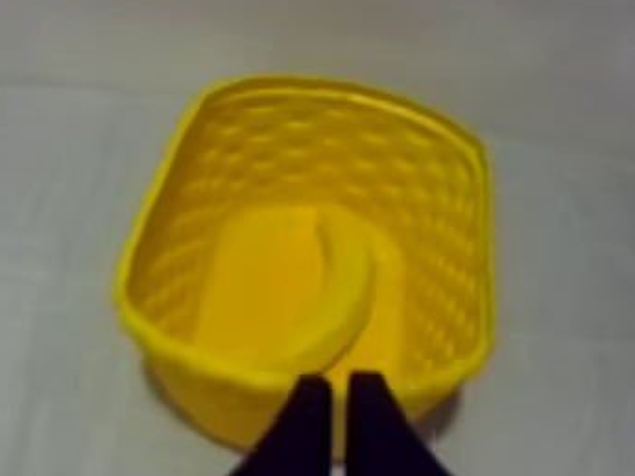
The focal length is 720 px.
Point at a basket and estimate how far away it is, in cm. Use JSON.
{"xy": [305, 266], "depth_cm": 45.5}
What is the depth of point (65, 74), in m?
0.541
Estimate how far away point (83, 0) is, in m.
0.492
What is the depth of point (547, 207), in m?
0.536
